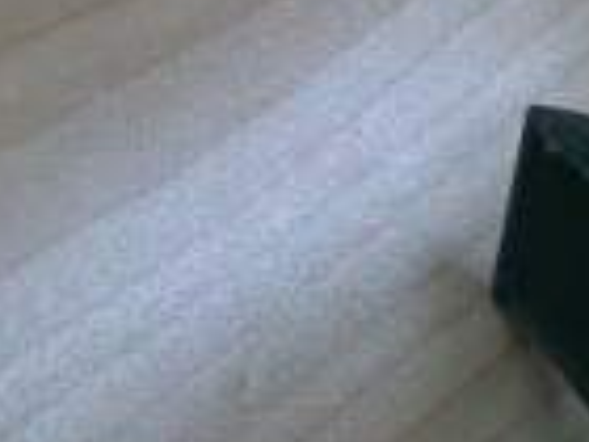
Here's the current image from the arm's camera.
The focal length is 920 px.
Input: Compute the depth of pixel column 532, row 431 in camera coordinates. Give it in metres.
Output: 0.106m from the camera.
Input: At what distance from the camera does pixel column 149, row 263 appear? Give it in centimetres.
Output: It's roughly 10.5cm from the lens.
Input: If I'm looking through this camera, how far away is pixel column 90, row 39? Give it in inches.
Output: That's 4.5in.
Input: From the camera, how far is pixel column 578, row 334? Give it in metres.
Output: Approximately 0.088m.
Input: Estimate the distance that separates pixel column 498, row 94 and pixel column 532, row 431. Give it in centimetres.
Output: The distance is about 4.2cm.
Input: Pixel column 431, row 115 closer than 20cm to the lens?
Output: Yep
